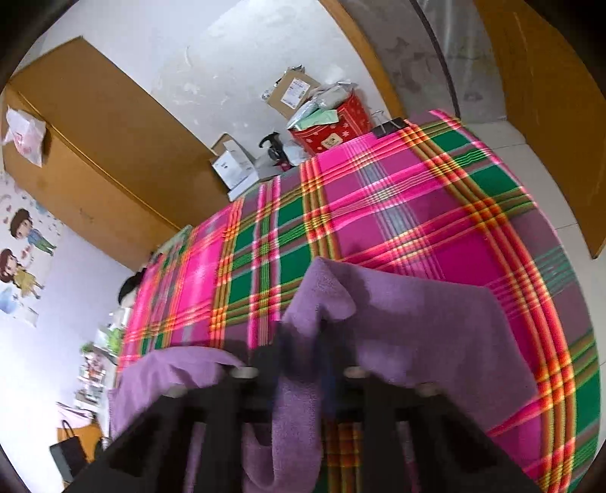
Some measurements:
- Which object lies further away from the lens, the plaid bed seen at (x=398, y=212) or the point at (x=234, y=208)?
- Of the pair the plaid bed seen at (x=398, y=212) and the point at (x=234, y=208), the one farther out is the point at (x=234, y=208).
